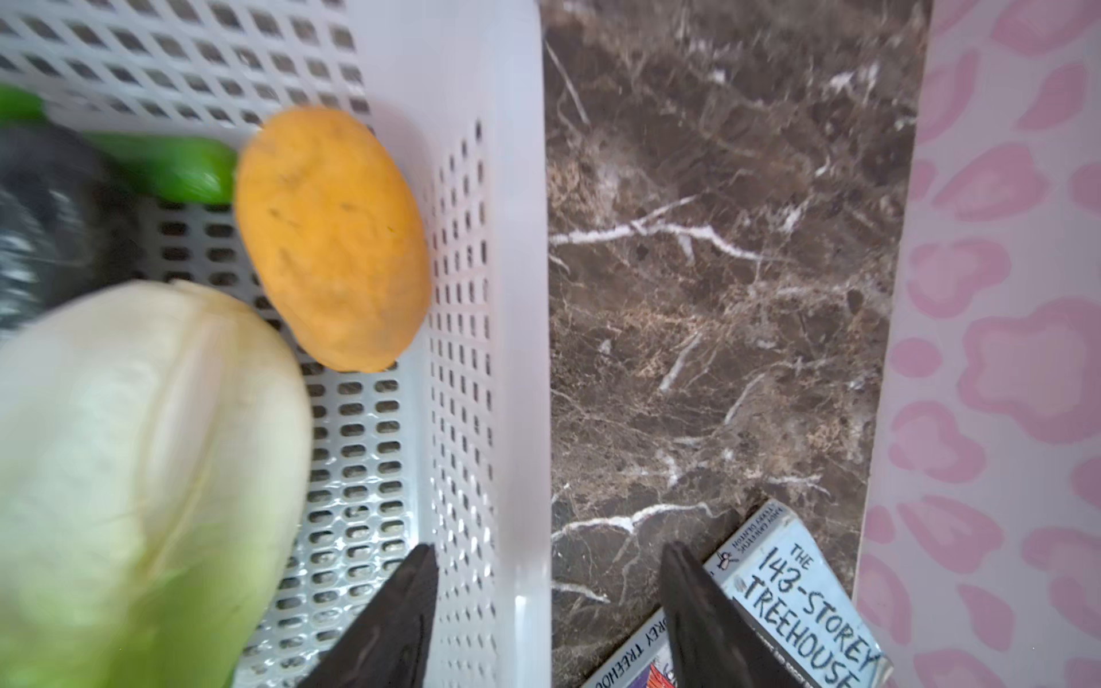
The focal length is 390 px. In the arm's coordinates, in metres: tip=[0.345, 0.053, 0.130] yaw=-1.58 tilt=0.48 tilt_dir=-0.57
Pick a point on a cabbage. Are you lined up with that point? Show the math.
Cabbage: at (155, 405)
Where the gripper would land: (530, 534)
Offset right in the picture ≈ -0.099 m
Offset up in the picture ≈ 0.034 m
Picture right, in the arm's axes = (cos(yaw), sin(yaw)) = (cos(-1.58), sin(-1.58)) = (-0.009, -1.000)
Picture up, in the arm's axes = (-sin(yaw), cos(yaw)) = (1.000, -0.009)
Move = offset right · picture right + offset up · picture up = -0.099 · (-0.009, -1.000) + 0.034 · (1.000, -0.009) = (0.035, 0.099) m
Target = tip + move = (0.345, 0.053) + (0.035, 0.099) = (0.380, 0.152) m
Distance to move = √(0.035² + 0.099²) = 0.105 m
Lined up (within 0.02 m)? 0.105 ≥ 0.02, so no
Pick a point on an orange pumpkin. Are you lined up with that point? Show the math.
Orange pumpkin: at (327, 206)
Where the gripper would land: (530, 534)
Offset right in the picture ≈ -0.057 m
Offset up in the picture ≈ 0.090 m
Picture right, in the arm's axes = (cos(yaw), sin(yaw)) = (cos(-1.58), sin(-1.58)) = (-0.009, -1.000)
Picture up, in the arm's axes = (-sin(yaw), cos(yaw)) = (1.000, -0.009)
Move = offset right · picture right + offset up · picture up = -0.057 · (-0.009, -1.000) + 0.090 · (1.000, -0.009) = (0.091, 0.056) m
Target = tip + move = (0.345, 0.053) + (0.091, 0.056) = (0.436, 0.109) m
Distance to move = √(0.091² + 0.056²) = 0.107 m
Lined up (within 0.02 m)? 0.107 ≥ 0.02, so no
